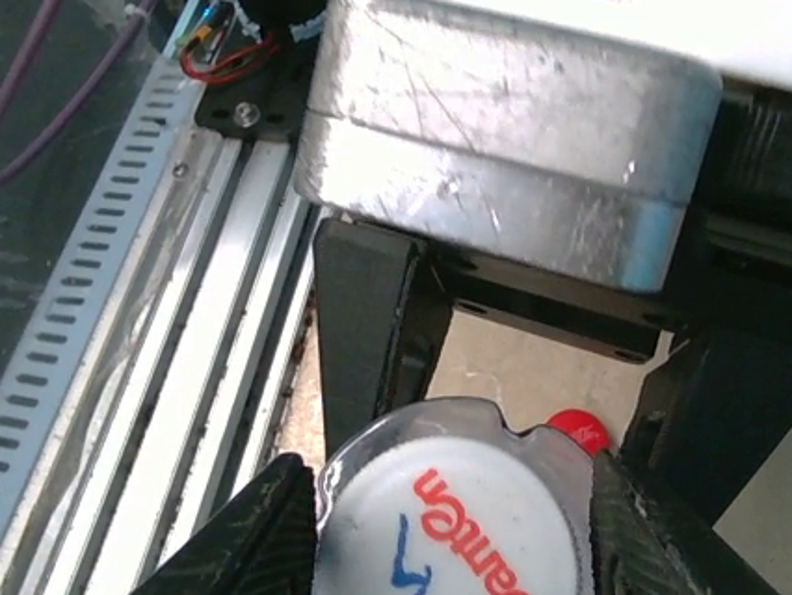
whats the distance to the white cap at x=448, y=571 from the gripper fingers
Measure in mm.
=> The straight-line distance between the gripper tips and the white cap at x=448, y=571 is 14 mm.
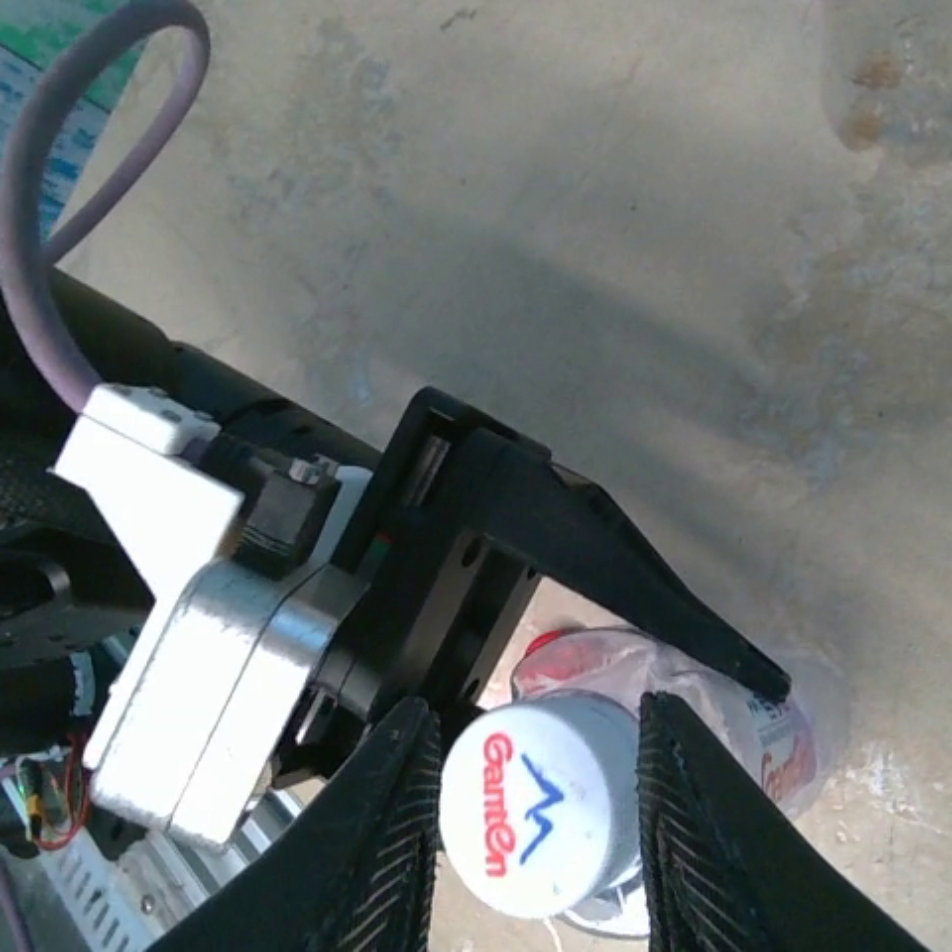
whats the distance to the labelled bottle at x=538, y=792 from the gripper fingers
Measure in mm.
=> The straight-line distance between the gripper tips and the labelled bottle at x=538, y=792 is 28 mm.
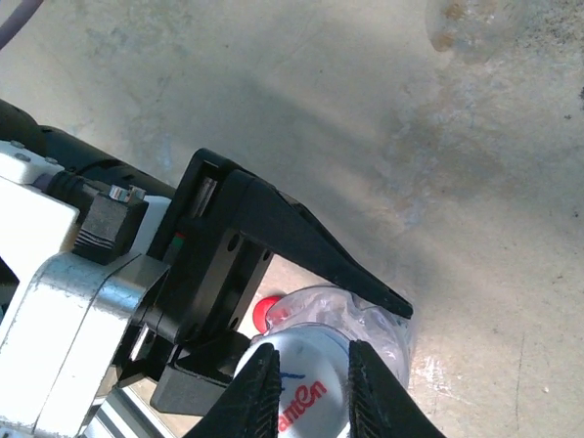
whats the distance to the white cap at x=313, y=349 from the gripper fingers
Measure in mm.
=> The straight-line distance between the gripper tips and the white cap at x=313, y=349 is 3 mm.
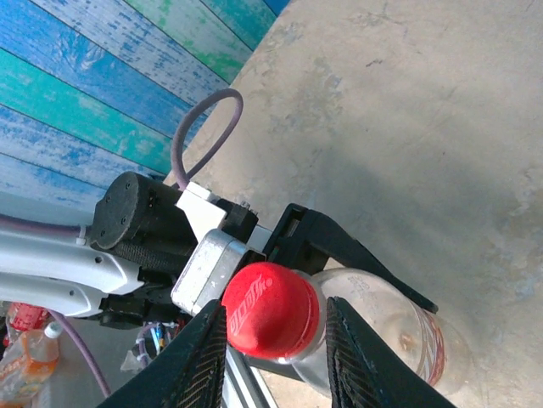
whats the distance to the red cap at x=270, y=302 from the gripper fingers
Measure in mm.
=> The straight-line distance between the gripper tips and the red cap at x=270, y=302 is 11 mm.
